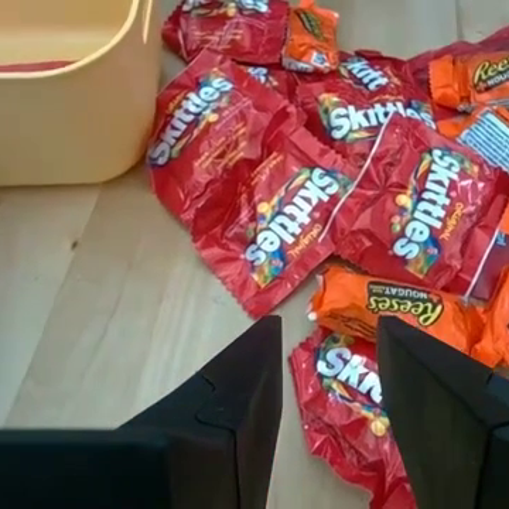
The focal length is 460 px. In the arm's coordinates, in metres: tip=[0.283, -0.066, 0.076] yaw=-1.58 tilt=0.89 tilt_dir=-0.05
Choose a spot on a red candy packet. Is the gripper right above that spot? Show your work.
Red candy packet: pixel (334, 359)
Spot straight below the gripper: (312, 411)
Gap right in the image ≈ 0.010 m
Gap up in the image ≈ 0.020 m
Image right, in the arm's axes = (cos(yaw), sin(yaw)) = (cos(-1.58), sin(-1.58)) = (-0.009, -1.000)
Image up, in the arm's axes = (-sin(yaw), cos(yaw)) = (1.000, -0.009)
Move = gap right × image right + gap up × image up = 0.010 × (-0.009, -1.000) + 0.020 × (1.000, -0.009) = (0.020, -0.010) m
Target = tip + move = (0.283, -0.066) + (0.020, -0.010) = (0.303, -0.076) m
Distance to move = √(0.020² + (-0.010)²) = 0.022 m
Lined up (within 0.02 m)? 0.022 ≥ 0.02, so no
